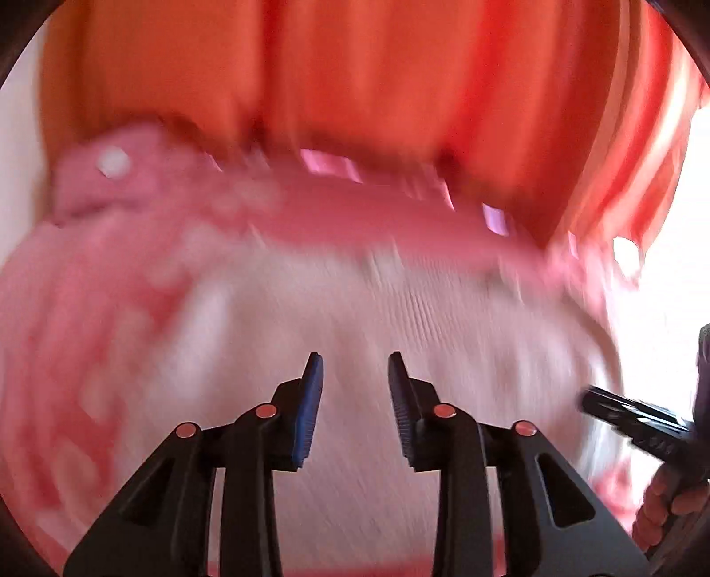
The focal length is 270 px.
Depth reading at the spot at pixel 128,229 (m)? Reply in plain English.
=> In camera coordinates, the spot at pixel 128,229 has a depth of 0.269 m.
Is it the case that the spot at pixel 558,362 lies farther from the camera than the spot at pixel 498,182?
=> no
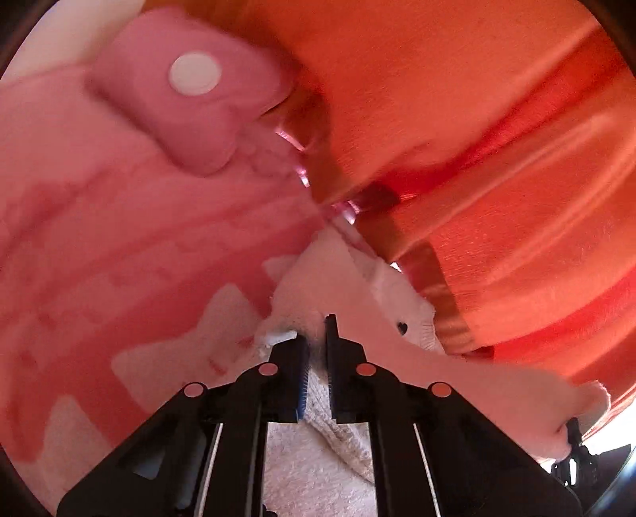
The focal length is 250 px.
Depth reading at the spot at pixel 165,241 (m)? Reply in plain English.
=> In camera coordinates, the spot at pixel 165,241 has a depth of 0.154 m.
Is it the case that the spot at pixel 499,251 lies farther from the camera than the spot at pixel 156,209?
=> yes
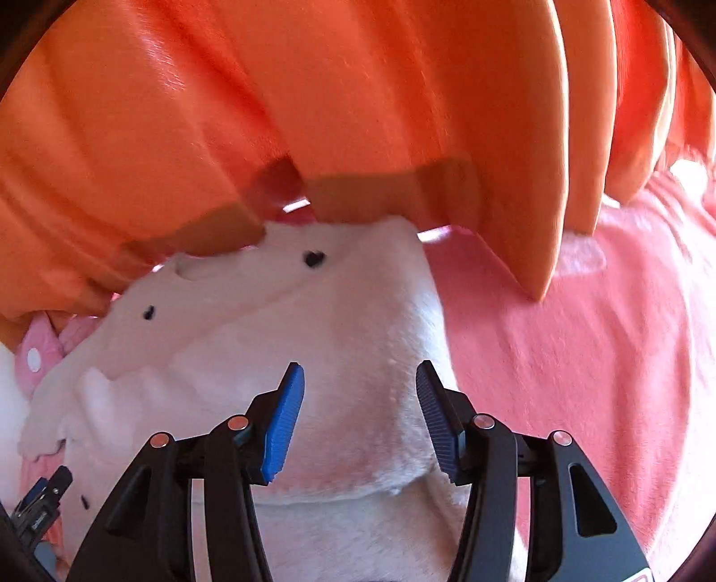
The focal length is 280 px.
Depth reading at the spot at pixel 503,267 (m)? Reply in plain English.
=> In camera coordinates, the spot at pixel 503,267 has a depth of 0.205 m.
